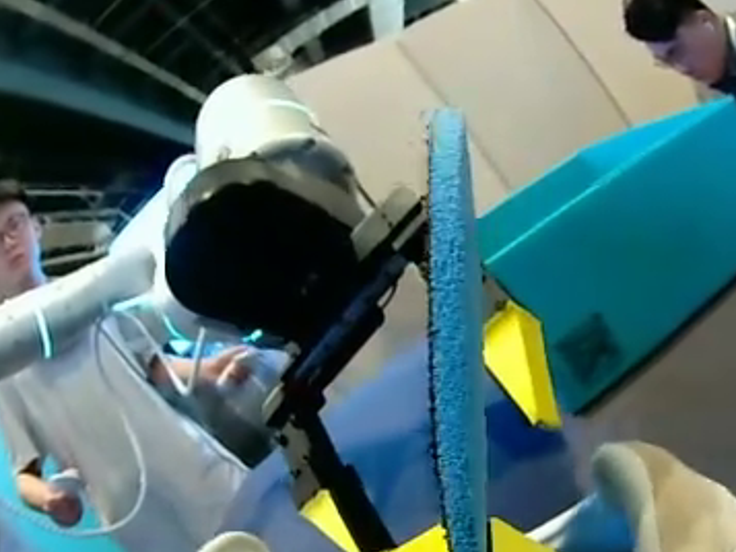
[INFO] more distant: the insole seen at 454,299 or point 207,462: point 207,462
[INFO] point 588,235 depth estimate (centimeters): 28.3
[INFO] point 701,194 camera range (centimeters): 27.5
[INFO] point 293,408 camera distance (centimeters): 20.1
